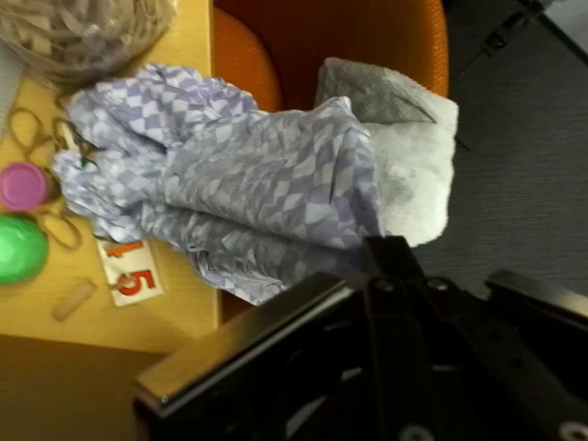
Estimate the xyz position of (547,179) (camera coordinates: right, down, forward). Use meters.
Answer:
(0.743, -0.121, 1.288)

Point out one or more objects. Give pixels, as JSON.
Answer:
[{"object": "lavender-checked garment", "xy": [281, 178]}]

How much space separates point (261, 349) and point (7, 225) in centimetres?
46.3

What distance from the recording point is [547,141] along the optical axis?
4.212ft

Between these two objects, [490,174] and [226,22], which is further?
[490,174]

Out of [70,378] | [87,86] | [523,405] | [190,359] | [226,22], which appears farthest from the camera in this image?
[226,22]

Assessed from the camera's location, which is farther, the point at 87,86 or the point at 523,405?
the point at 87,86

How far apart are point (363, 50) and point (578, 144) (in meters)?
1.058

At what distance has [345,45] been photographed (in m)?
0.565

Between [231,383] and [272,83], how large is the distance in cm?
78.3

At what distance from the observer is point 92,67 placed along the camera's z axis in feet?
1.395

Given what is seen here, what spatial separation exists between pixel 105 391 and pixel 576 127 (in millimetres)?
1385

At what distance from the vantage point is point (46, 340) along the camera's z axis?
1.703 feet

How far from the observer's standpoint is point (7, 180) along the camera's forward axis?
0.467m

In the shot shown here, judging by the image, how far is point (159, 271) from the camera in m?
0.516

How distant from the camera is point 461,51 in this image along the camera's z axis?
4.068 feet

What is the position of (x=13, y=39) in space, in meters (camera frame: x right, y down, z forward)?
(-0.237, -0.153, 0.390)

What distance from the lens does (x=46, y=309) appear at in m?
0.524
